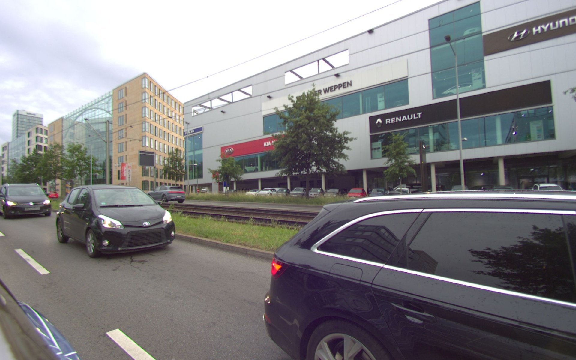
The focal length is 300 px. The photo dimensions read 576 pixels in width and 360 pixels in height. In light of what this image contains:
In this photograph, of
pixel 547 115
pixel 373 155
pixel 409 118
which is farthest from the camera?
pixel 373 155

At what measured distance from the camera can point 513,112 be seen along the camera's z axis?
27.7 metres

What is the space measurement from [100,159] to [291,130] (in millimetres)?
56796

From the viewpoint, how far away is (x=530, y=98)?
26.9 metres

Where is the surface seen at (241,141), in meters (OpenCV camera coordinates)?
(-7.19, -6.21, 50.82)

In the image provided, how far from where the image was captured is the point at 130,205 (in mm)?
6911

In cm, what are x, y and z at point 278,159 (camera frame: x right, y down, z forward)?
(-47, -196, 3037)

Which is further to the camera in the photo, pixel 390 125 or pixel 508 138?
pixel 390 125

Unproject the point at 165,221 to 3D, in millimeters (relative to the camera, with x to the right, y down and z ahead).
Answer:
(-2799, 988, 7083)

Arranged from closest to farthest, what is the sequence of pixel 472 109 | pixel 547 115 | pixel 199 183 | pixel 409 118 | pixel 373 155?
pixel 547 115, pixel 472 109, pixel 409 118, pixel 373 155, pixel 199 183

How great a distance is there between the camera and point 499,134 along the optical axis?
93.1 ft

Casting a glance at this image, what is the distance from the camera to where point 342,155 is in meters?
32.6

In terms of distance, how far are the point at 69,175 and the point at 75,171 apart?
1702 millimetres

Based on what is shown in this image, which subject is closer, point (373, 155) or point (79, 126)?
point (79, 126)

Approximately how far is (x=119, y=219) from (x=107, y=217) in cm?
30

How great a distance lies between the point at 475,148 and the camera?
29561 millimetres

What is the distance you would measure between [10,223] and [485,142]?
35.7 m

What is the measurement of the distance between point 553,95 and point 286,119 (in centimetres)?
2360

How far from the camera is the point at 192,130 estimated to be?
196ft

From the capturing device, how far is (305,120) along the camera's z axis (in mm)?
26631

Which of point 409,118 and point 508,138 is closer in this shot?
point 508,138

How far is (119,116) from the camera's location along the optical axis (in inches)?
3090

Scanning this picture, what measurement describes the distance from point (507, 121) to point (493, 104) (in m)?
2.01
